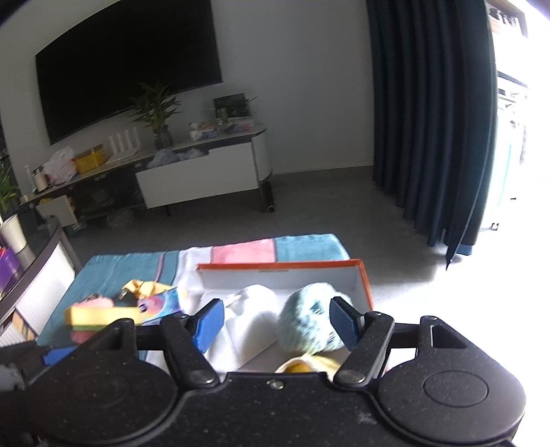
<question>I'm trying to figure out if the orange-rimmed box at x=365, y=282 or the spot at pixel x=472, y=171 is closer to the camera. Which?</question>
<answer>the orange-rimmed box at x=365, y=282</answer>
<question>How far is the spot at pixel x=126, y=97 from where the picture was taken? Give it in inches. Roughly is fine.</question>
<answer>44 inches</answer>
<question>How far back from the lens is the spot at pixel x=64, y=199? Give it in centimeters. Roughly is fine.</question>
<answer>111 centimeters</answer>
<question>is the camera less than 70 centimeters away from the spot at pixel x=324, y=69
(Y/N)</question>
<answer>N</answer>
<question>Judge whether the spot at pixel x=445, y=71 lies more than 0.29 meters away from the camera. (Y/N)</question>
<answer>Y</answer>
